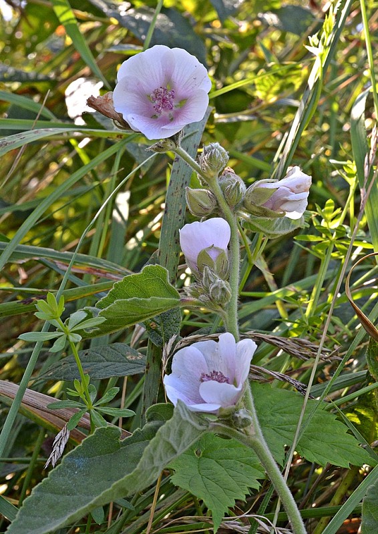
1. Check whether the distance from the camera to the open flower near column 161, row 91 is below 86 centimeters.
Yes
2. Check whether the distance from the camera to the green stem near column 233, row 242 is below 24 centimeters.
No
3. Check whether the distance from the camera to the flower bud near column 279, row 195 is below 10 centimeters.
No
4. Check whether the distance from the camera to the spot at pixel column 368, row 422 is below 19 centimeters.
No
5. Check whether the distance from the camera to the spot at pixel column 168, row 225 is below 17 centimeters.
No
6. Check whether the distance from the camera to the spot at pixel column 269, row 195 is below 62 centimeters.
Yes
